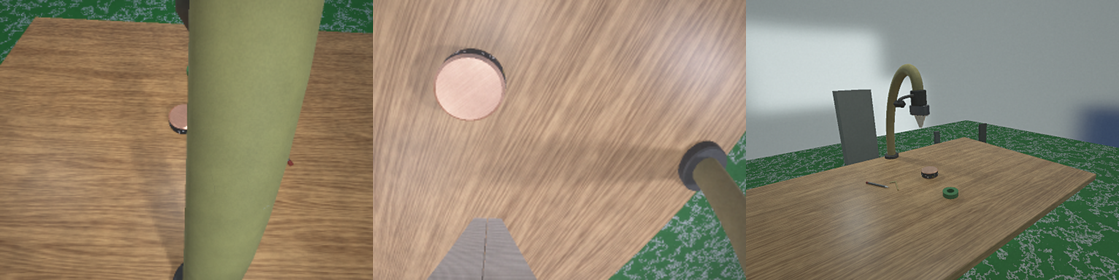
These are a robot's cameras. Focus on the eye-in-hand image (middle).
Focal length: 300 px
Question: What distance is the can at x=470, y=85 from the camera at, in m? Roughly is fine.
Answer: Roughly 0.33 metres.

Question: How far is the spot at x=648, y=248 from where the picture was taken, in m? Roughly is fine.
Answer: It's 2.02 metres away.

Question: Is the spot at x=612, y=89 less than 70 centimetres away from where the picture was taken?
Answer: yes

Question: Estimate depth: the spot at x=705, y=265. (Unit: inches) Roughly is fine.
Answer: The camera is 90 inches from the spot at x=705, y=265.

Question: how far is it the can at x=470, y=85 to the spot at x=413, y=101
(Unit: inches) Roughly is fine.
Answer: I get 4 inches.

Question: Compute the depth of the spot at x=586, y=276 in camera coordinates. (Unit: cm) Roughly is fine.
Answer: The spot at x=586, y=276 sits about 60 centimetres away.

